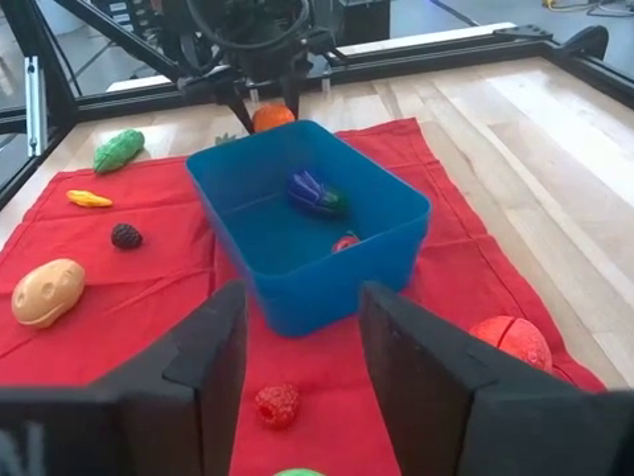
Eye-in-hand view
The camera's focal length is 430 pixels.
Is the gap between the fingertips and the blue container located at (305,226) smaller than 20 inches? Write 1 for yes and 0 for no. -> 1
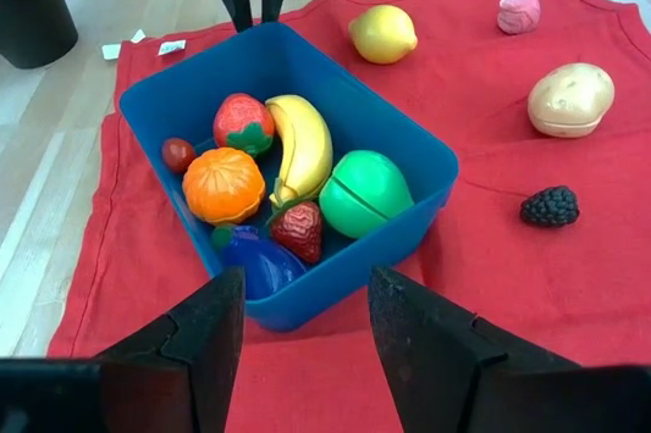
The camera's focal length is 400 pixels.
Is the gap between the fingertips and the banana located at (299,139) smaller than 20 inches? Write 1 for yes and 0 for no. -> 1
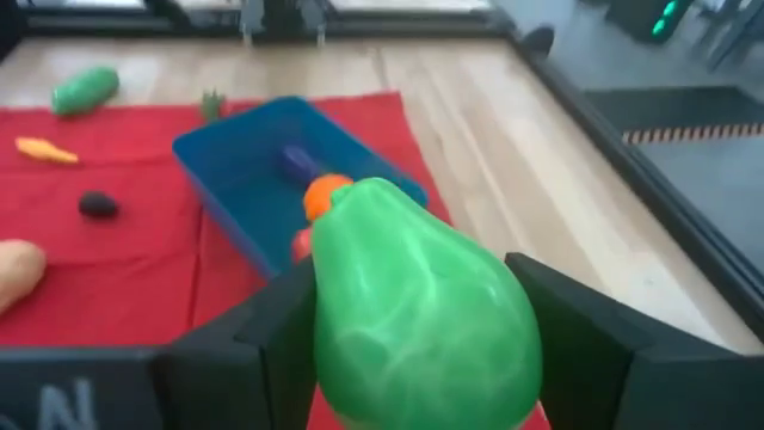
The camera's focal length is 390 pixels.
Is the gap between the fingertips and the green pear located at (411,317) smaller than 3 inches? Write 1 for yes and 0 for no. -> 1
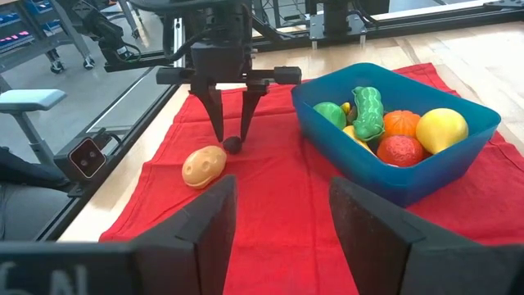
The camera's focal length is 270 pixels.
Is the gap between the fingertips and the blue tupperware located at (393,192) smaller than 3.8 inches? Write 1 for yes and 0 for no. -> 0
